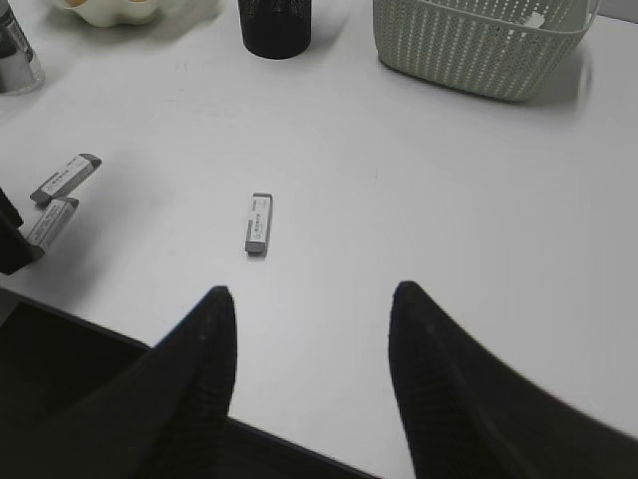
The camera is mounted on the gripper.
Question: Suppose the image is mirrored across its vertical midline. Is the eraser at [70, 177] then right or left of centre?
Answer: right

Question: Laying a cloth over one half of the frame, left or right, which half leaves the basket at [471, 45] covered?
Answer: right

Question: Cutting the print down the middle and keeping only the right piece, would you still have most of the eraser?
Answer: no

